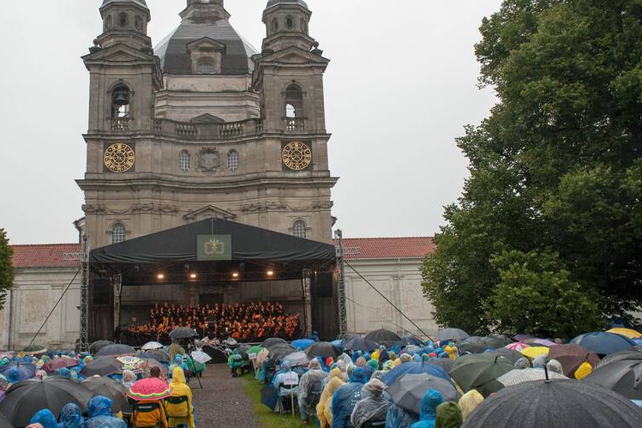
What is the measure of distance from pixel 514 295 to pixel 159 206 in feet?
71.1

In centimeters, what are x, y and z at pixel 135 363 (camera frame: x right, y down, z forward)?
(-409, 329, 1476)

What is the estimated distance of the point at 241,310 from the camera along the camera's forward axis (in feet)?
99.6

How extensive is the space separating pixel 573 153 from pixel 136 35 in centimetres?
2519

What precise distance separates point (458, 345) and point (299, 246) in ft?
39.5

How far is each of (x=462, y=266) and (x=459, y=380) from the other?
11730mm

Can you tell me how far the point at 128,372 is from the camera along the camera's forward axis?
43.2ft

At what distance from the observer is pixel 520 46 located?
19691 millimetres

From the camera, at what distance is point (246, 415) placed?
14.1m

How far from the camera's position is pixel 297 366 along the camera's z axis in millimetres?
14687

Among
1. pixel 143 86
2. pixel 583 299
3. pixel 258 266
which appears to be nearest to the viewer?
pixel 583 299

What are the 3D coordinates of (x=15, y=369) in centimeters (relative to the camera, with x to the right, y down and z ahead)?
(-545, 277, 1177)

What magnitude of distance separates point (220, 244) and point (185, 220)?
9650 millimetres

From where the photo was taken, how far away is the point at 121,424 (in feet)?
25.5

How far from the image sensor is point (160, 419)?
1124 centimetres

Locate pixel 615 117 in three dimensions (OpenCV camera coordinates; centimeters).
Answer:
(790, -262, 1881)

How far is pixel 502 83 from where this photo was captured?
68.6 ft

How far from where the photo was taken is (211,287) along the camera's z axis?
33427 mm

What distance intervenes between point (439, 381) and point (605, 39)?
13.5 metres

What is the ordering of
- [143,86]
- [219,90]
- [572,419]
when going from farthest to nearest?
[219,90] > [143,86] > [572,419]

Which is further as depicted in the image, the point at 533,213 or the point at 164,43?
the point at 164,43

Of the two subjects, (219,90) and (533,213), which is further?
(219,90)
